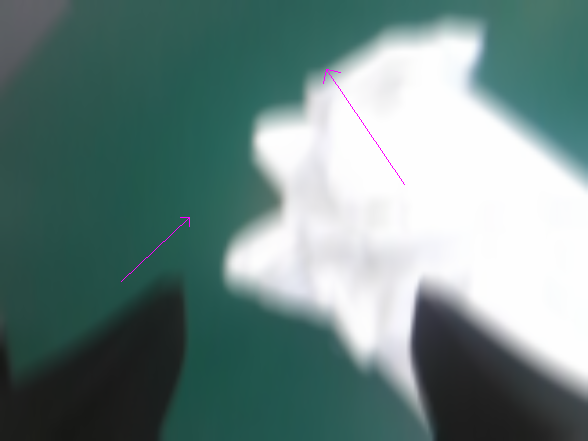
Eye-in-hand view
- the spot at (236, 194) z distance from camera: 34.5 centimeters
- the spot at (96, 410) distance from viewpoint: 7.2 centimeters
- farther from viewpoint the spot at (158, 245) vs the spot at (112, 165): The spot at (112, 165)
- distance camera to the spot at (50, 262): 44.6 centimeters
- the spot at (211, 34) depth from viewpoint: 40.2 centimeters
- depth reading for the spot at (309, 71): 33.5 centimeters
